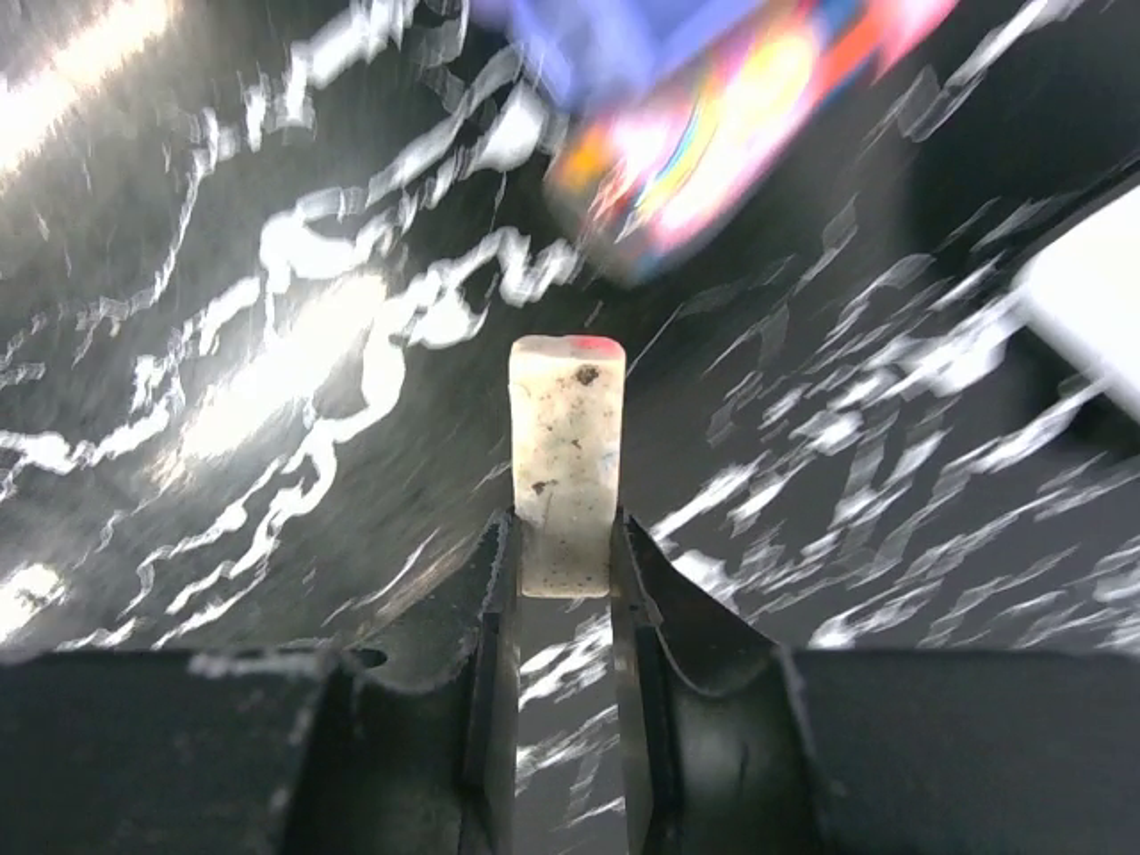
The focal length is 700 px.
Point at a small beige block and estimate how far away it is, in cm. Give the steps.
Location: (567, 382)
Opposite edges: (513, 467), (618, 467)
Size in pixels = 618 - 513 = 105 px
Real size ~ 1.9 cm
Distance = focal length * real size / size in pixels = 700 * 1.9 / 105 = 12.7 cm
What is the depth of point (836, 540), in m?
0.288
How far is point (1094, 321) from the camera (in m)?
0.238
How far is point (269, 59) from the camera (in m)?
0.195
